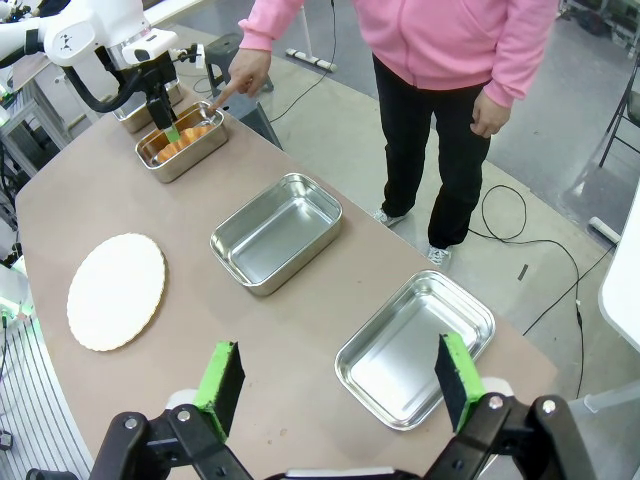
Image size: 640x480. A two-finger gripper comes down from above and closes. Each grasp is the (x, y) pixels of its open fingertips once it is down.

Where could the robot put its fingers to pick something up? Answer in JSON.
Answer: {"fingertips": [[303, 241], [310, 278]]}

